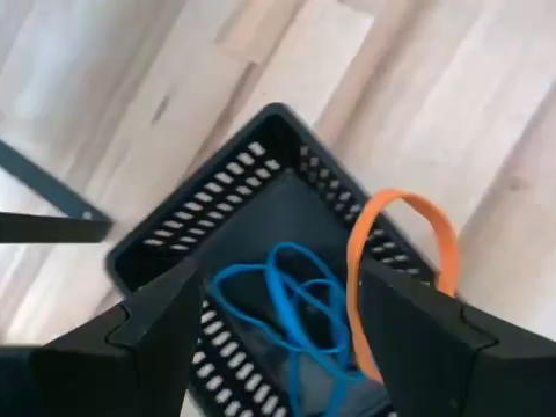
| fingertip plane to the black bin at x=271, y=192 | 4.1 in |
